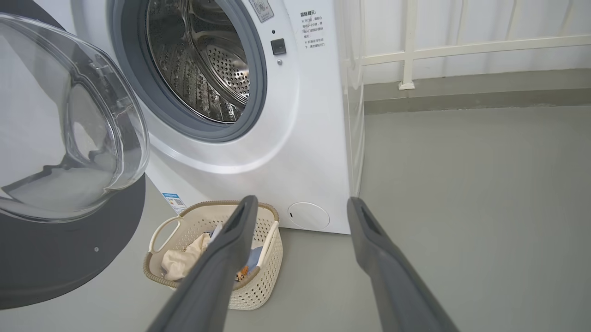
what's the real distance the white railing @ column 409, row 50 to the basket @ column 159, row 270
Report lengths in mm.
1149 mm
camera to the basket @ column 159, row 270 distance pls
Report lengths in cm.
48.8 cm
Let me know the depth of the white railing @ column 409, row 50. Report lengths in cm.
96.2 cm
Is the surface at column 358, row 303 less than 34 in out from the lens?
Yes
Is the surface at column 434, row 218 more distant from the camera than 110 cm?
No
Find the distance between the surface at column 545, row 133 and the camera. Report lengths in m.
0.711 m
